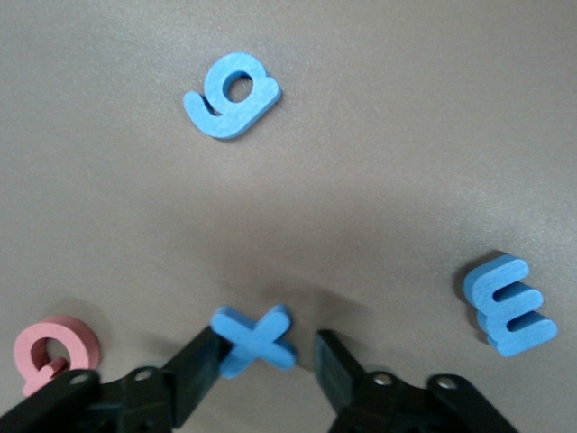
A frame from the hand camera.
distance camera the spot at pixel (x=98, y=49)
I need it in centimeters. Return JSON.
=> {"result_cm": 13.3}
Distance from camera to the spot at pixel (x=526, y=176): does it exceed 5.9cm? Return JSON.
=> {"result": true}
The spot at pixel (x=447, y=201): less than 6cm from camera? Return JSON.
=> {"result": false}
